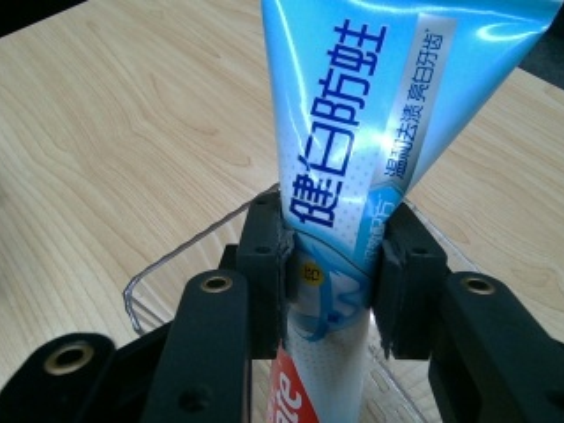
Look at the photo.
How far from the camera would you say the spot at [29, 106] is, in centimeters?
32.3

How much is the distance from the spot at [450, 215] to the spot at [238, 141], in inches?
6.3

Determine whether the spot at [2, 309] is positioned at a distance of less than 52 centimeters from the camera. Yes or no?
Yes.

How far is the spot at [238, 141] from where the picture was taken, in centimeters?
29.1

